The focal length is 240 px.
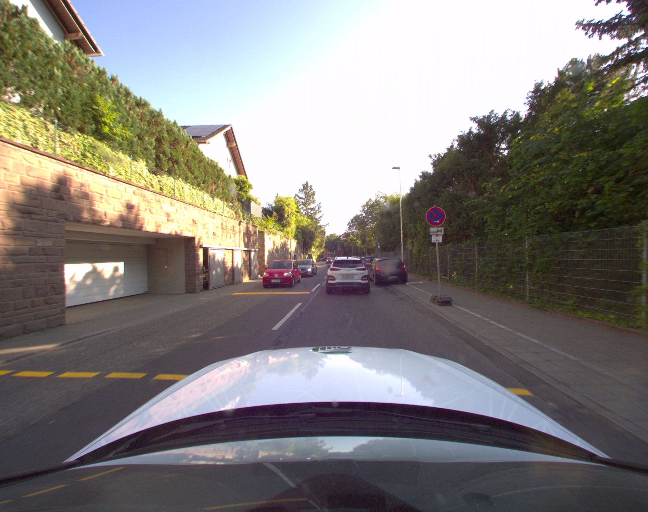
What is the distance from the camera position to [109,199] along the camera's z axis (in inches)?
271

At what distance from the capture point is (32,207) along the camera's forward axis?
5.16 m

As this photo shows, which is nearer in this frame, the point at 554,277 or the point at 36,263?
the point at 36,263

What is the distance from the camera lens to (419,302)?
7659 millimetres

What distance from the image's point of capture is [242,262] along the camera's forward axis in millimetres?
15409

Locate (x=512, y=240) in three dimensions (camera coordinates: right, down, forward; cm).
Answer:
(564, -43, 745)

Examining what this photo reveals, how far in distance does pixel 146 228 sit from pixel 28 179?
3.14m

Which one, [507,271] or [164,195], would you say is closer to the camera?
[507,271]

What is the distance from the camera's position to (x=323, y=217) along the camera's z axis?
66.9 metres

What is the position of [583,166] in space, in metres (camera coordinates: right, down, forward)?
(5.43, -1.84, 5.15)

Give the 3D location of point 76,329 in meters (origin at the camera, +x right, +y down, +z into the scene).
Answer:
(-5.60, 1.63, 5.38)

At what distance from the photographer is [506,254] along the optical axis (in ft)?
25.3

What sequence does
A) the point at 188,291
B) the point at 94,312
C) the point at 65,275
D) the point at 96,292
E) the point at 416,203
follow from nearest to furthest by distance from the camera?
the point at 65,275 → the point at 94,312 → the point at 96,292 → the point at 188,291 → the point at 416,203

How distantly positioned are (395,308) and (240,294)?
6851 millimetres

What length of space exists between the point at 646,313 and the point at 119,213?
13.1 m

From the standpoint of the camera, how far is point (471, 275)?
9631 millimetres

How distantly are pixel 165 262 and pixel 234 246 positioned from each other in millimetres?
4027

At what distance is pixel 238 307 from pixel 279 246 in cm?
1665

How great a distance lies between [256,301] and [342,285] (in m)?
3.20

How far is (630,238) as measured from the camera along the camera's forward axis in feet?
14.9

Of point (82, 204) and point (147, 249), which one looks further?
point (147, 249)

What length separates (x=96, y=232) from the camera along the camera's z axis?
27.0ft

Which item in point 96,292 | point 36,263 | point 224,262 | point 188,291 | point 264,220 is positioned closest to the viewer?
point 36,263
